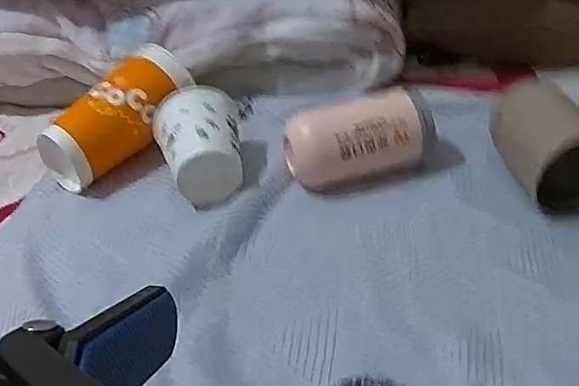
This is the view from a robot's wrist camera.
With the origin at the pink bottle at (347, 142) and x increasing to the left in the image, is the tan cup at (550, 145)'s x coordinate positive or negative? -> Negative.
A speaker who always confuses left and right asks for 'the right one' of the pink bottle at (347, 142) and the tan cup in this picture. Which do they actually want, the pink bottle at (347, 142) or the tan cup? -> The pink bottle.
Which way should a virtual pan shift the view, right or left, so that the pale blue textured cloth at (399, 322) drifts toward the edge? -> Left.
